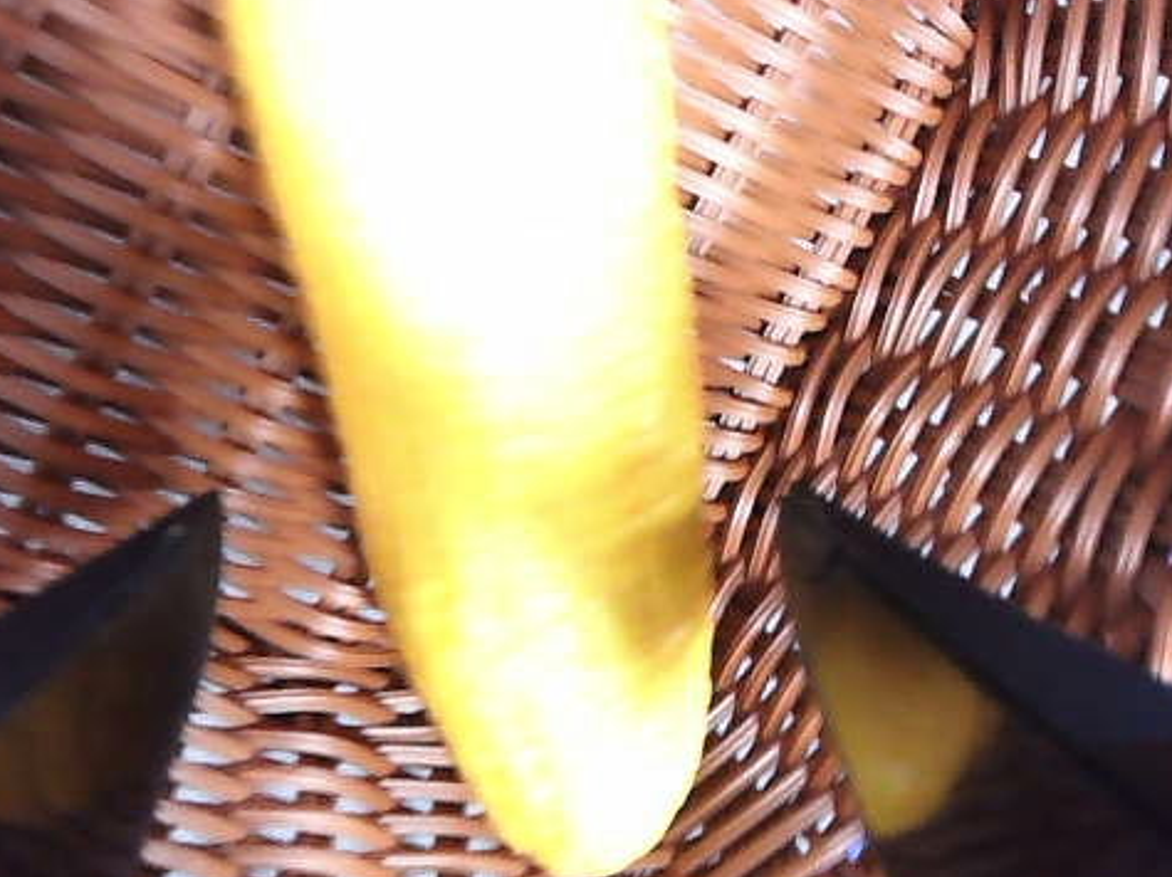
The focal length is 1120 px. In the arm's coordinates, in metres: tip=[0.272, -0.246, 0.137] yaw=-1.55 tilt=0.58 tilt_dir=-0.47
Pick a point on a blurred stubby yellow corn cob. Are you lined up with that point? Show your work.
Blurred stubby yellow corn cob: at (488, 319)
Where the gripper would land: (484, 522)
Gap right in the image ≈ -0.003 m
Gap up in the image ≈ 0.024 m
Image right, in the arm's axes = (cos(yaw), sin(yaw)) = (cos(-1.55), sin(-1.55)) = (0.021, -1.000)
Image up, in the arm's axes = (-sin(yaw), cos(yaw)) = (1.000, 0.021)
Move = gap right × image right + gap up × image up = -0.003 × (0.021, -1.000) + 0.024 × (1.000, 0.021) = (0.024, 0.004) m
Goal = tip + move = (0.272, -0.246) + (0.024, 0.004) = (0.296, -0.242) m
Length of the move = √(0.024² + 0.004²) = 0.024 m
Lined up (within 0.02 m)? 0.024 ≥ 0.02, so no
